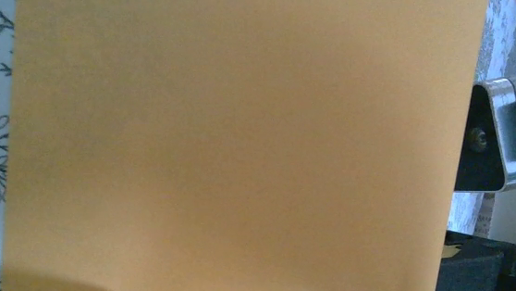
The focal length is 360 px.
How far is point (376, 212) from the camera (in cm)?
9.9
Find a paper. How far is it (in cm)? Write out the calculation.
Location: (237, 139)
Opposite edges: (9, 178), (449, 199)
Apparent span = √((449 − 9)² + (199 − 178)²) = 441 px
True span ≈ 10.8 cm
Depth = focal length × true span / apparent span = 360 × 10.8 / 441 = 8.8 cm
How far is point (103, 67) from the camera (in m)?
0.08
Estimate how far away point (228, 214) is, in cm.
9.3
